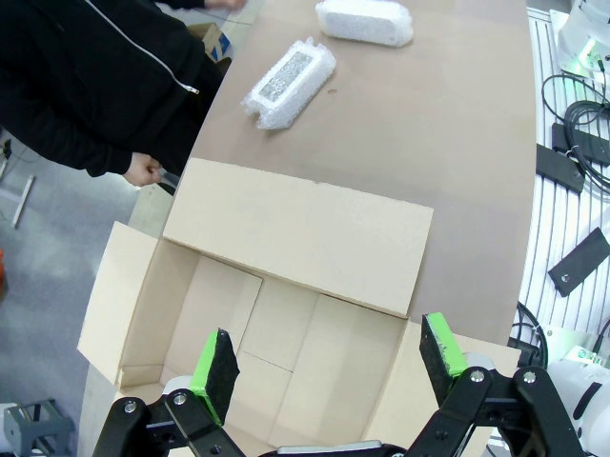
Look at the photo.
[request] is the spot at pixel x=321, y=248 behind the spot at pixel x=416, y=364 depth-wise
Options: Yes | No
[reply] Yes
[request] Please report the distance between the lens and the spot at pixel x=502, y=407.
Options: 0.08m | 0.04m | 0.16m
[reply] 0.08m
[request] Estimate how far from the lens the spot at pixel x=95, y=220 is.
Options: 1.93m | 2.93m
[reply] 1.93m
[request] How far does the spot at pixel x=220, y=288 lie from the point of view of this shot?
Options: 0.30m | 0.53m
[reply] 0.53m
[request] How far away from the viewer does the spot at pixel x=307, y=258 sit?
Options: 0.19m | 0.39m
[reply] 0.39m
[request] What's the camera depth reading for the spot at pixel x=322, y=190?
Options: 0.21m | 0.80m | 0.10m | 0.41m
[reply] 0.41m
